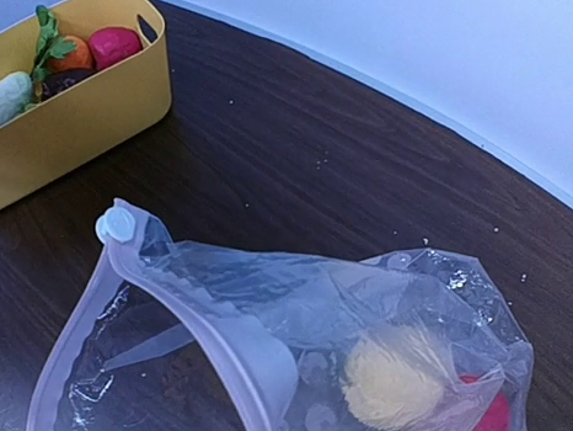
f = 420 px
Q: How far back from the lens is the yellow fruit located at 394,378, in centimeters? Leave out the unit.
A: 28.7
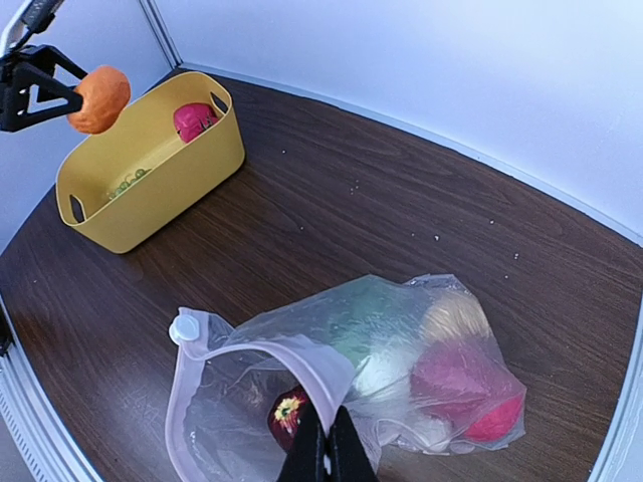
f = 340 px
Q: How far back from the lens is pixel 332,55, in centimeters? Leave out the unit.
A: 52.4
